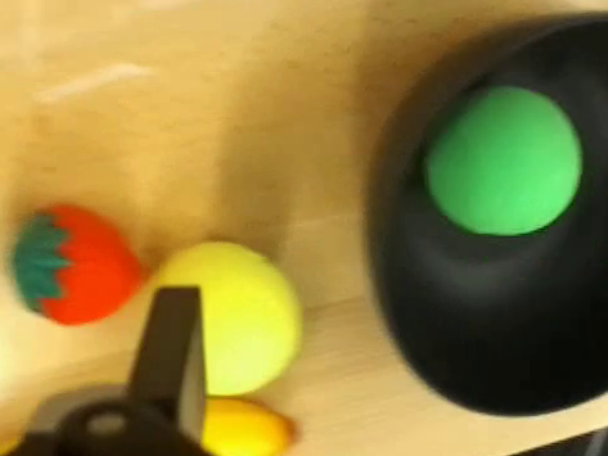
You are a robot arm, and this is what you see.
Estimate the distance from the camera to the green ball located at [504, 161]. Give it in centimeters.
35.1

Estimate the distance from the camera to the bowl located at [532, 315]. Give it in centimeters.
44.0

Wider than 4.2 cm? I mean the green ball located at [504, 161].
Yes.

